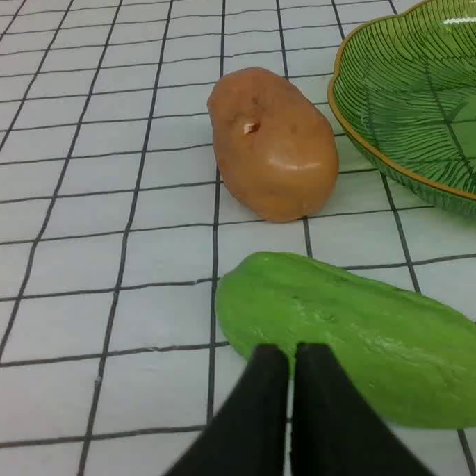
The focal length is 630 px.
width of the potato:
2.5 inches
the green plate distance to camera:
15.1 inches
